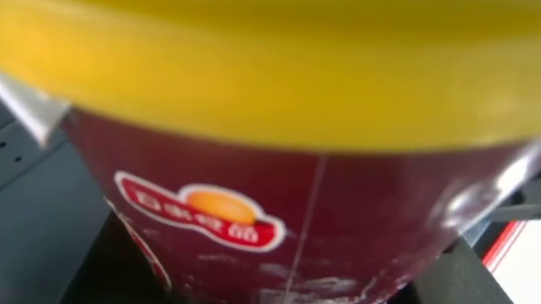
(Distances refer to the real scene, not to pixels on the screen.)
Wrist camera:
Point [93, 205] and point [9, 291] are 8.0 cm apart.
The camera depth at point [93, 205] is 31.5 cm.
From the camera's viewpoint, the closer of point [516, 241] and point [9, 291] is point [9, 291].
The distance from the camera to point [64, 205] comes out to 31.4 cm.
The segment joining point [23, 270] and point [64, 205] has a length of 5.3 cm.
